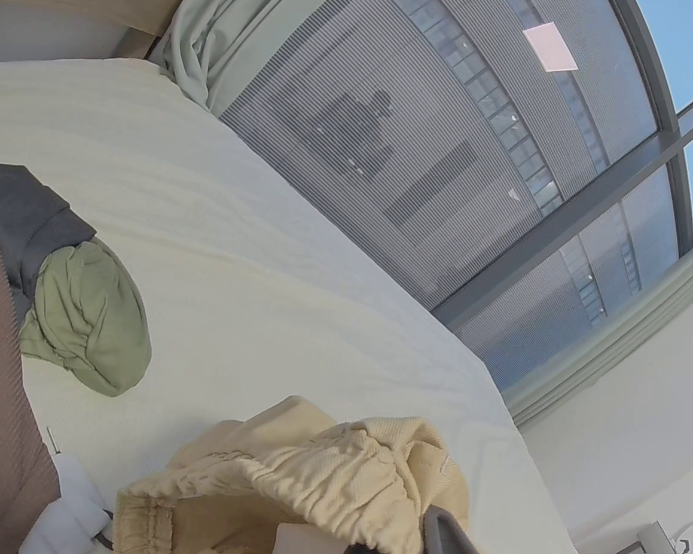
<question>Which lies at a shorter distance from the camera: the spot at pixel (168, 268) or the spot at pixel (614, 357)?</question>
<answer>The spot at pixel (168, 268).</answer>
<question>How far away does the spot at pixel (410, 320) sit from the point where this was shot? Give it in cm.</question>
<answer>99.4 centimeters.</answer>
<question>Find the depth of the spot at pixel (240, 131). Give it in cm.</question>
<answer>111.7 centimeters.</answer>
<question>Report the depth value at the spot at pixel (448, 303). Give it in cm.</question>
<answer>149.1 centimeters.</answer>
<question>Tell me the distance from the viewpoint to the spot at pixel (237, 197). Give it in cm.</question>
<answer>64.6 centimeters.</answer>
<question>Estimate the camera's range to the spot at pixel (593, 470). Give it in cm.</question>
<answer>129.8 centimeters.</answer>
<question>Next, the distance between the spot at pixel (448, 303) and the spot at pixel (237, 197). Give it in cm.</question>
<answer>115.2 centimeters.</answer>
